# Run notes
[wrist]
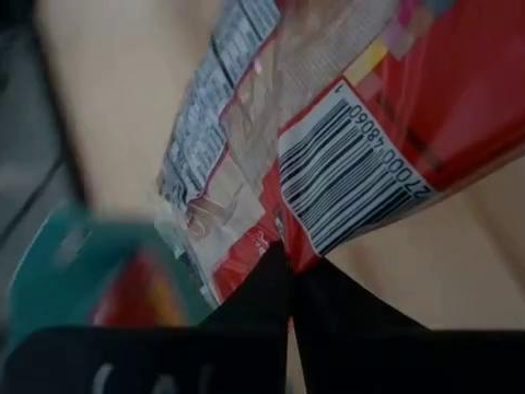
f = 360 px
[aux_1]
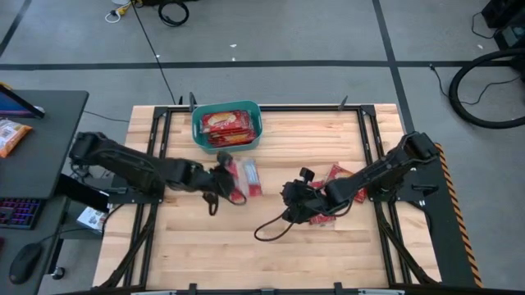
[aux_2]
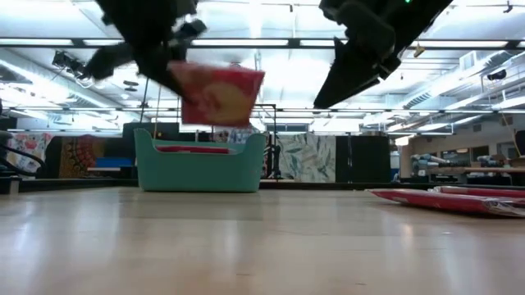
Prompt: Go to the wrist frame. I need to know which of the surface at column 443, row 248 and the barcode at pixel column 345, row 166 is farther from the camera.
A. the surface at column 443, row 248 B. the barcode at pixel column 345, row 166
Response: A.

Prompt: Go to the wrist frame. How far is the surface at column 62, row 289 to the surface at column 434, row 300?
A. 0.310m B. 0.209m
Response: A.

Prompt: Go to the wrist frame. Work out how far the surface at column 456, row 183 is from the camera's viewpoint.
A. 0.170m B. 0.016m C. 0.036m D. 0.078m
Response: D.

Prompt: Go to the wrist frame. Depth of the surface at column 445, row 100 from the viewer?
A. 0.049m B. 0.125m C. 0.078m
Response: C.

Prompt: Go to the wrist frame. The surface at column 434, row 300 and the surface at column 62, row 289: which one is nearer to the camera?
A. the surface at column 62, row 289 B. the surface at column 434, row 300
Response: B.

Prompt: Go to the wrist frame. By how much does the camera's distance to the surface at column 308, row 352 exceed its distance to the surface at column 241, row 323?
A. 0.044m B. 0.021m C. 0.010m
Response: B.

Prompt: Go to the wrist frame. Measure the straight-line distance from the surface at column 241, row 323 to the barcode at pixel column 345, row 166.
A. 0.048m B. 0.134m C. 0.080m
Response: A.

